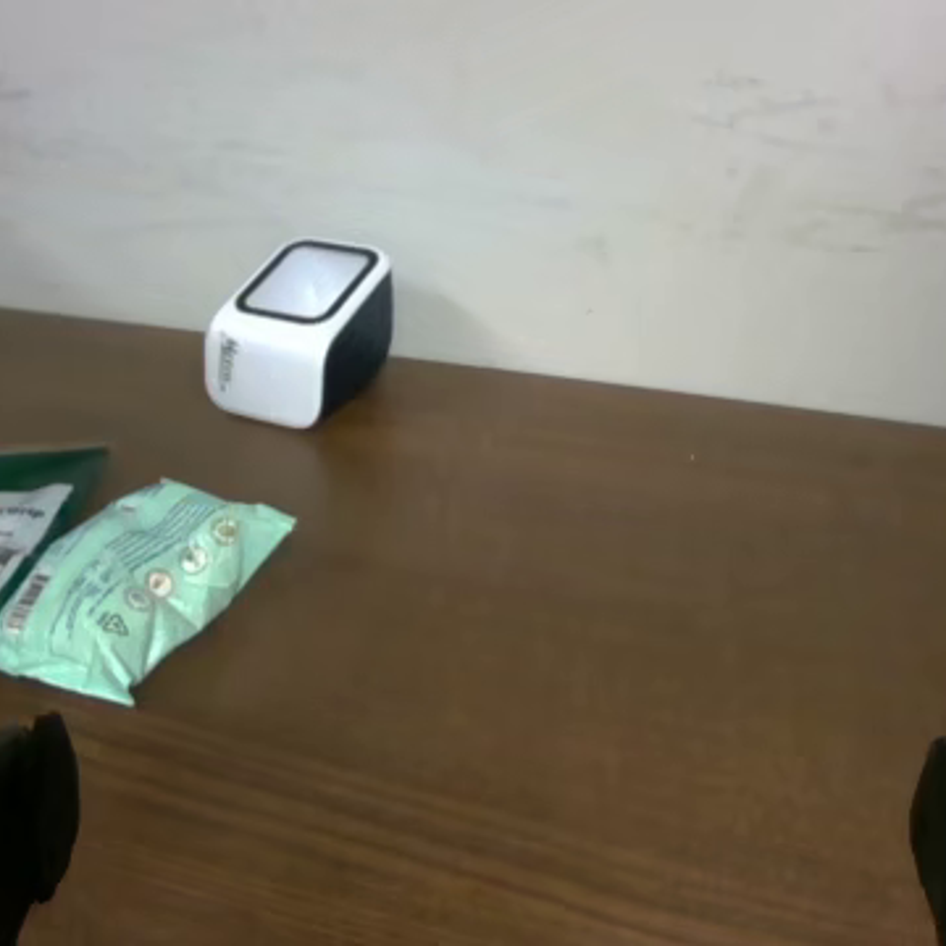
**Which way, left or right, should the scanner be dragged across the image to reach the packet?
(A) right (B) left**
(B)

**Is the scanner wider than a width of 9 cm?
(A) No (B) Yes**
(B)

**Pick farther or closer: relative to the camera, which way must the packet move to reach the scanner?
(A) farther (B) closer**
(A)

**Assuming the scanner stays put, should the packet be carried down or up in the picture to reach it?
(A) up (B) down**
(A)

